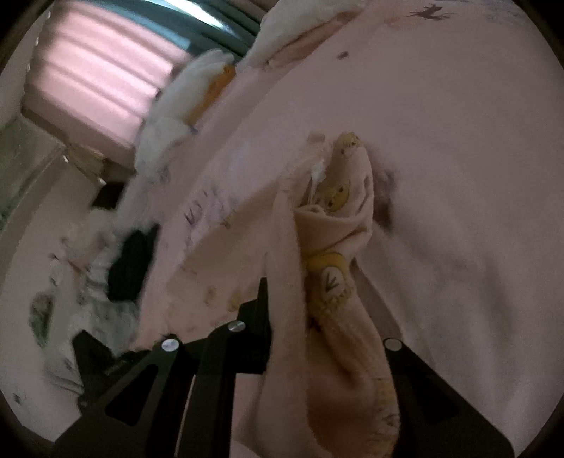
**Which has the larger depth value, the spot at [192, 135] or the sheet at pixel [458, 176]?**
The spot at [192, 135]

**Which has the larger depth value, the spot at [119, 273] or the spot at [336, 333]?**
The spot at [119, 273]

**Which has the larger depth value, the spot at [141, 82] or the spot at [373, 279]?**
The spot at [141, 82]

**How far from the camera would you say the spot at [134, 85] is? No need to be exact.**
0.89 m

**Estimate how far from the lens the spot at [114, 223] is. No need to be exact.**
0.85 m

